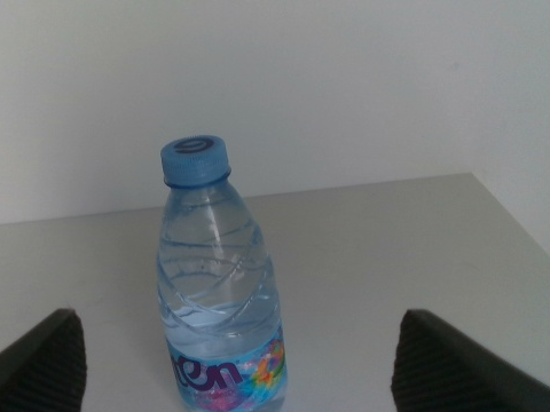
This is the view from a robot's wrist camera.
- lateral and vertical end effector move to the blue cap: 1.6cm left, 0.8cm up
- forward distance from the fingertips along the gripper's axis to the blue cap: 13.0cm
